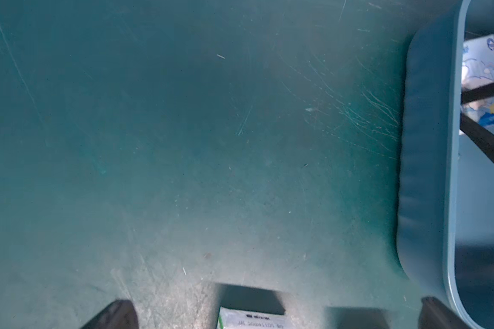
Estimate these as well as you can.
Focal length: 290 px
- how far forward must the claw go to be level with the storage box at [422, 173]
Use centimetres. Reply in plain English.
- That'd be 11.7 cm.
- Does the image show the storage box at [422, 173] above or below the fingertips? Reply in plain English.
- In the image, the storage box at [422, 173] is above the fingertips.
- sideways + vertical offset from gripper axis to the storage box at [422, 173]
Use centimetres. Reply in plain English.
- You'd move 10.8 cm to the right and 3.4 cm down.
